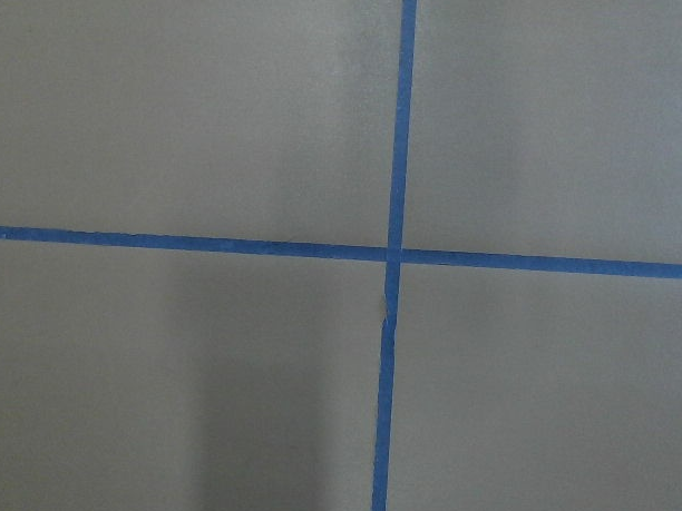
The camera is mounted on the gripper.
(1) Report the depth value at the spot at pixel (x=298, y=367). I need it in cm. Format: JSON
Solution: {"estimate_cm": 36}
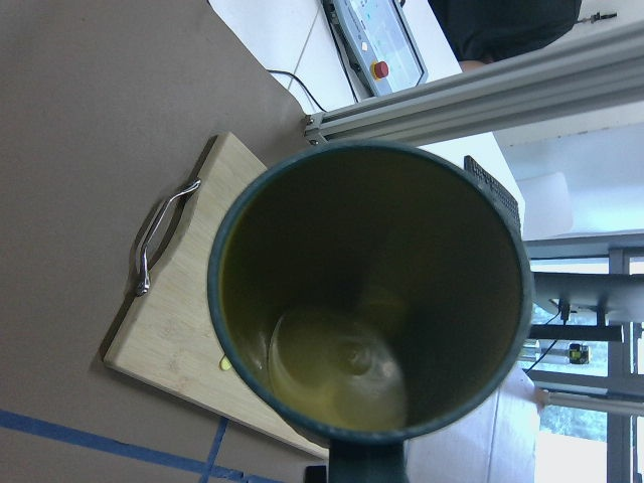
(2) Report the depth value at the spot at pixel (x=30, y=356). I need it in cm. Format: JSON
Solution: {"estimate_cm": 32}
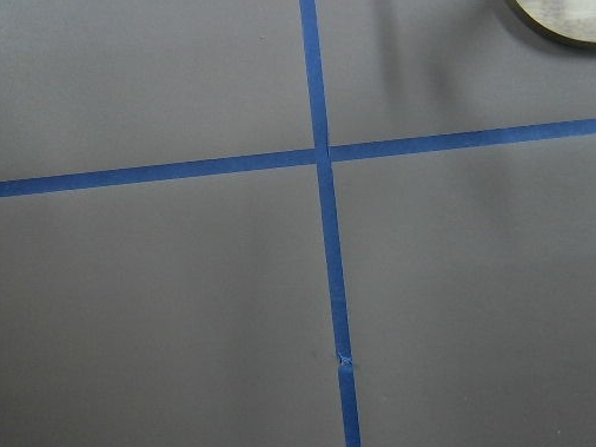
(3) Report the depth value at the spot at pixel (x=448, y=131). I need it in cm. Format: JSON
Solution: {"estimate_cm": 35}
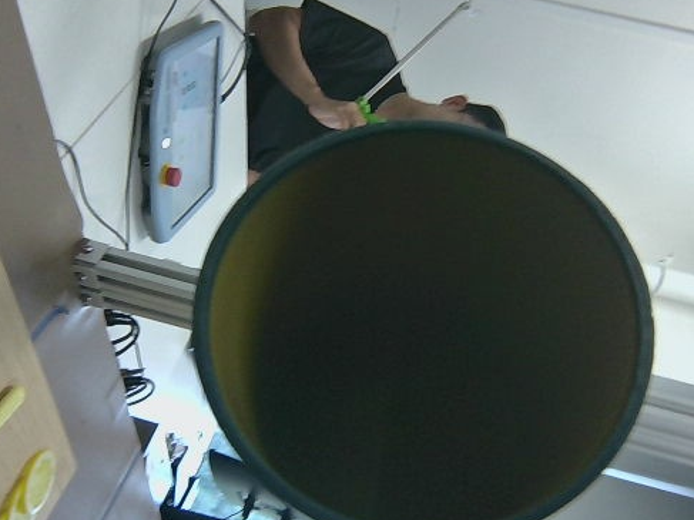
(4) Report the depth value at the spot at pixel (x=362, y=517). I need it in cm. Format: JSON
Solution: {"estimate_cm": 14}
